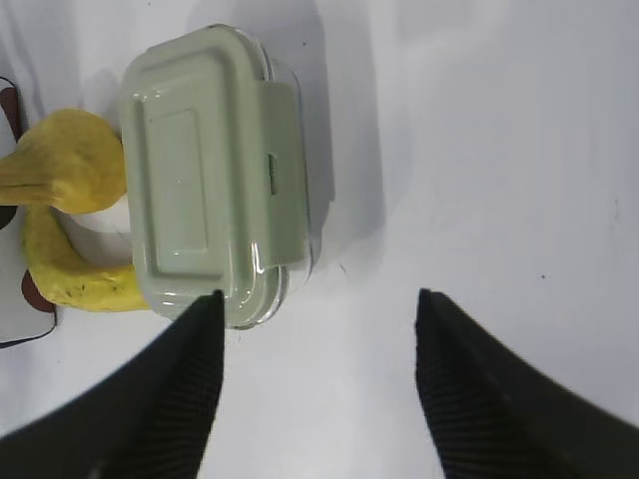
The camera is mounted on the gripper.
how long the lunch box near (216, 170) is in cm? My estimate is 14.3 centimetres.
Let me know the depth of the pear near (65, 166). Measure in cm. Maybe 31.9 centimetres.
